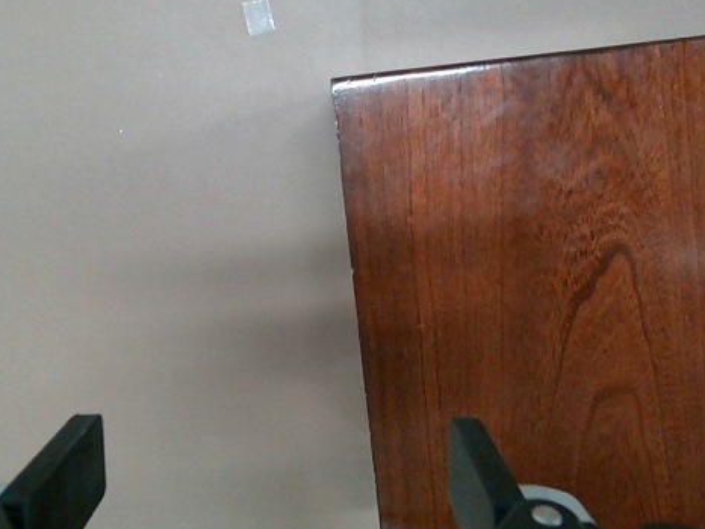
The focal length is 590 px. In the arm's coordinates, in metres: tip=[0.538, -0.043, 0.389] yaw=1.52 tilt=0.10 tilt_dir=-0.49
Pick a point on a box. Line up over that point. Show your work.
Box: at (566, 292)
Where the gripper would land: (321, 200)
Offset right in the picture ≈ 0.151 m
Offset up in the picture ≈ -0.023 m
Picture right, in the arm's axes = (cos(yaw), sin(yaw)) = (cos(1.52), sin(1.52)) = (0.051, 0.999)
Picture up, in the arm's axes = (-sin(yaw), cos(yaw)) = (-0.999, 0.051)
Move = offset right · picture right + offset up · picture up = 0.151 · (0.051, 0.999) + (-0.023) · (-0.999, 0.051) = (0.031, 0.150) m
New position = tip + move = (0.538, -0.043) + (0.031, 0.150) = (0.569, 0.107) m
Length of the move = √(0.031² + 0.150²) = 0.153 m
Lined up before moving (within 0.02 m)? 0.153 ≥ 0.02, so no
